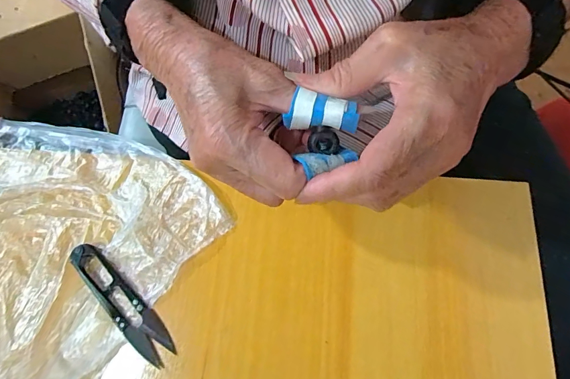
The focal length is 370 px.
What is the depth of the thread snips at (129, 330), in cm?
26.4
